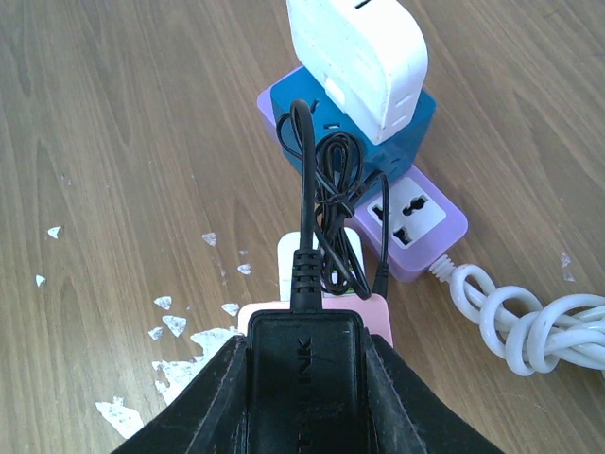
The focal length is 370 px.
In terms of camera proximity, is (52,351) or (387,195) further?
(52,351)

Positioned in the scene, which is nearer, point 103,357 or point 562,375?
point 562,375

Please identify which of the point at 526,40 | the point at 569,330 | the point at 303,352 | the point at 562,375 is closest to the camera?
the point at 303,352

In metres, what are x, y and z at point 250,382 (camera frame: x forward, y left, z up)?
(0.080, 0.012, -0.034)

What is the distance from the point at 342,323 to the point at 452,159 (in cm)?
20.9

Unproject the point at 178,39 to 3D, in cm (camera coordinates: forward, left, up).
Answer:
(31.9, 10.9, 16.5)

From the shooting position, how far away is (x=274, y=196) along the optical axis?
26.1 centimetres

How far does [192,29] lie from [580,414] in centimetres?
39.0

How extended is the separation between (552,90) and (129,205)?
0.318 metres

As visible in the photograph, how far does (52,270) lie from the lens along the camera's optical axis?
10.37 inches

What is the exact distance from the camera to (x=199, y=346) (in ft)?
0.769

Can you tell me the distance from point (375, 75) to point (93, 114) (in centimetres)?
27.3

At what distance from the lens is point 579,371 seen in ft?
0.676

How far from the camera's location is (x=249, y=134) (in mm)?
280

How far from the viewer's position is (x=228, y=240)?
0.255m

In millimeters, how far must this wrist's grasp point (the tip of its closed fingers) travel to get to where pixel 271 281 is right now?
148

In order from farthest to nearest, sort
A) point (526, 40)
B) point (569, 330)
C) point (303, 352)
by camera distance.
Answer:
point (526, 40)
point (569, 330)
point (303, 352)

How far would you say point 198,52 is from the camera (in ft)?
1.023

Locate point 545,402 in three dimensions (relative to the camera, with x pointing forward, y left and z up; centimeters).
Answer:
(20.3, -13.4, -9.7)

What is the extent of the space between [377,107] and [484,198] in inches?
5.74

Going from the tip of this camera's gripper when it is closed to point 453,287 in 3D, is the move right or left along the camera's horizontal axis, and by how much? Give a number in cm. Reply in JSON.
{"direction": "right", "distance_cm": 8.4}

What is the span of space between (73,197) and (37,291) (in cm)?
7.3

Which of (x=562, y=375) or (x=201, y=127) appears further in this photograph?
(x=201, y=127)

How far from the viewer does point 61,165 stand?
292 mm

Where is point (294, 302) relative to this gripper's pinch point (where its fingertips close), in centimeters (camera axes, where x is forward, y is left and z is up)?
(-0.8, 0.3, 1.5)

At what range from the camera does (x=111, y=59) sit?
12.66 inches

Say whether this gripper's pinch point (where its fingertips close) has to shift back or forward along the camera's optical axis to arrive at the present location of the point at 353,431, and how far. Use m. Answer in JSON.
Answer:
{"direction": "back", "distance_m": 0.020}
